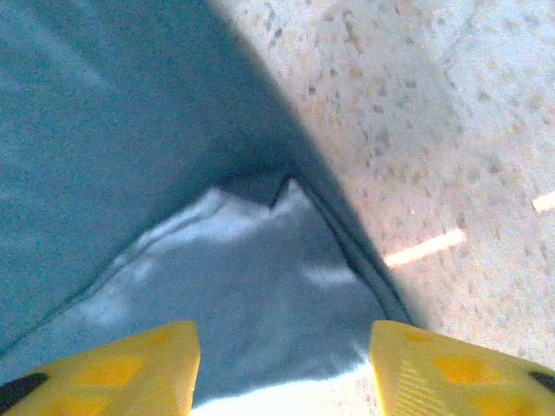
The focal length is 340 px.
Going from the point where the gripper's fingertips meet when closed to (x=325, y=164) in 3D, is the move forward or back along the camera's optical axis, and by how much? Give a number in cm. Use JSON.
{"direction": "forward", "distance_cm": 3.0}

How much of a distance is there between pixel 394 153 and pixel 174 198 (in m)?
0.09

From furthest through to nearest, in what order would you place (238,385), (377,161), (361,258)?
(238,385) > (361,258) > (377,161)

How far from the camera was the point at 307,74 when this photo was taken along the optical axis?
0.11 metres

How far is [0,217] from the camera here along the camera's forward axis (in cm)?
18.3

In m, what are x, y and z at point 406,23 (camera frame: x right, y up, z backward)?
(0.036, 0.054, -0.096)

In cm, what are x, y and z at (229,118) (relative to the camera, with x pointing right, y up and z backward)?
(-1.8, 3.4, -12.3)

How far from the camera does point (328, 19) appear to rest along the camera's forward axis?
100 mm

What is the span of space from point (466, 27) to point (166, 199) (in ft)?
0.41

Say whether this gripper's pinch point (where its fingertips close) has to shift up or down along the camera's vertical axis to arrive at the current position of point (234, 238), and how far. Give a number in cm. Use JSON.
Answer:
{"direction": "up", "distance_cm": 2.3}

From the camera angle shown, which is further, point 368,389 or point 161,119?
point 368,389

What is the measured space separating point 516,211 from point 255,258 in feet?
0.33

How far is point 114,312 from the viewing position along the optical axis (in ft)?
0.66

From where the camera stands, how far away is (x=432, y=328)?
0.486 ft

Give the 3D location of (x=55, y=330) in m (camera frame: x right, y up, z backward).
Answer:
(-0.151, -0.081, -0.227)

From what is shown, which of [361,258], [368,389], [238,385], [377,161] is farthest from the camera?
[238,385]

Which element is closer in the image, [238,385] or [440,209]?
[440,209]

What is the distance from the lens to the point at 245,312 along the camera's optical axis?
0.17 metres

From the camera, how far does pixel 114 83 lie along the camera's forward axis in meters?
0.13

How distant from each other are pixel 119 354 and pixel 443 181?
0.11m

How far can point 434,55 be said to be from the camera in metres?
0.10

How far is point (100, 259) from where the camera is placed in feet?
0.59

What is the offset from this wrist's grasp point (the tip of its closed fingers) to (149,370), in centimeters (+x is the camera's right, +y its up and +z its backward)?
(-2.6, 0.4, 2.9)

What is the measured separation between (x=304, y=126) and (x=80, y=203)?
0.12 metres

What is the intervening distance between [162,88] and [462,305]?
14.6 cm

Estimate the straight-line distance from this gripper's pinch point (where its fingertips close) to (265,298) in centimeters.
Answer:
7.2

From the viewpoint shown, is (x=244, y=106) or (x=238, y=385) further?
(x=238, y=385)
